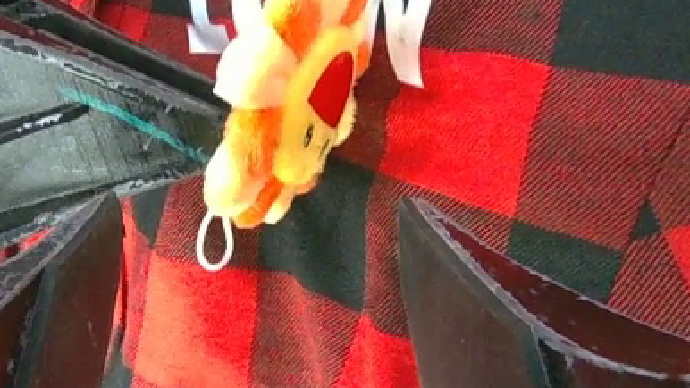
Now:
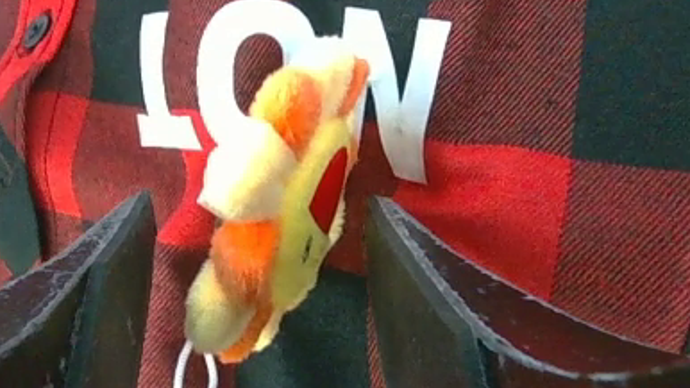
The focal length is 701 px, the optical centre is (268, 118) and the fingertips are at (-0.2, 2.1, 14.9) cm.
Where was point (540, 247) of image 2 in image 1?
[513, 143]
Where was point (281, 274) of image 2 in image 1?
[283, 153]
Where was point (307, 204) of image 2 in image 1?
[306, 97]
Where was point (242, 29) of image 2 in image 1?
out of view
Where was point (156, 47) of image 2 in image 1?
out of view
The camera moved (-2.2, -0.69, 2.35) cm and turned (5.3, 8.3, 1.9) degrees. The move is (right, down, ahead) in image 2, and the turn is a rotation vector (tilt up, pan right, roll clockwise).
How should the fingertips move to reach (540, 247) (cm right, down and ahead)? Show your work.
Same point in image 1: (513, 143)
Lens distortion: small
Corrected for the turn = (513, 143) rotated by (-5.3, -8.3, -1.9) degrees = (407, 200)
Shift in x = 407 − 540 = -133 px
Pixels from centre = 407 − 268 = 139 px
Depth = (focal length × move right − pixels from centre × move ahead) / shift = (701 × (-2.2) − 139 × 2.35) / (-133) = (-1542.2 − 326.65) / (-133) = -1868.85 / (-133) = 14.1 cm
Right of the camera = (x − centre x) × depth / focal length = (540 − 268) × 14.1 / 701 = 5.5 cm
Down from the camera = (y − centre y) × depth / focal length = (247 − 118) × 14.1 / 701 = 2.6 cm
From the fingertips = (right, down, depth) − fingertips = (5.5, 2.6, 14.1) − (-0.2, 2.1, 14.9) = (5.7, 0.5, -0.8) cm
Between the fingers? no
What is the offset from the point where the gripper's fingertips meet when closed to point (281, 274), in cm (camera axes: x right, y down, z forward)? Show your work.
Same point in image 1: (283, 153)
Lens distortion: small
Corrected for the turn = (283, 153) rotated by (-5.3, -8.3, -1.9) degrees = (183, 220)
Shift in x = 183 − 281 = -98 px
Pixels from centre = 183 − 268 = -85 px
Depth = (focal length × move right − pixels from centre × move ahead) / shift = (701 × (-2.2) − (-85) × 2.35) / (-98) = (-1542.2 − (-199.75)) / (-98) = -1342.45 / (-98) = 13.7 cm
Right of the camera = (x − centre x) × depth / focal length = (281 − 268) × 13.7 / 701 = 0.3 cm
Down from the camera = (y − centre y) × depth / focal length = (274 − 118) × 13.7 / 701 = 3.0 cm
From the fingertips = (right, down, depth) − fingertips = (0.3, 3.0, 13.7) − (-0.2, 2.1, 14.9) = (0.5, 0.9, -1.2) cm
Between the fingers? yes
